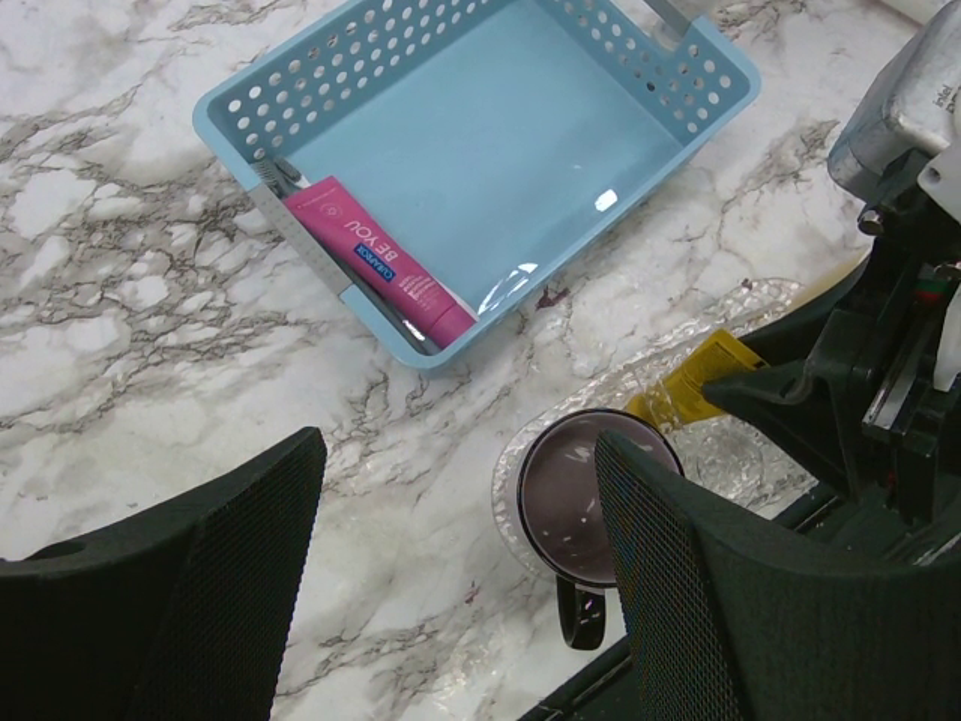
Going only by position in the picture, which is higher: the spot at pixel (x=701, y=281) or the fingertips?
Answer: The spot at pixel (x=701, y=281) is higher in the picture.
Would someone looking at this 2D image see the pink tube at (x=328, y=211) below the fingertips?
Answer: No.
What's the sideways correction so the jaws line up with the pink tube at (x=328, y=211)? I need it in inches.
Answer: Roughly 3.8 inches left for the pink tube.
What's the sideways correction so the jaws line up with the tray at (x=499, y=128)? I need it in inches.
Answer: Roughly 0.7 inches right for the tray at (x=499, y=128).
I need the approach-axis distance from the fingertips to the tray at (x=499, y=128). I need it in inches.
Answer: The tray at (x=499, y=128) is 13.3 inches ahead.
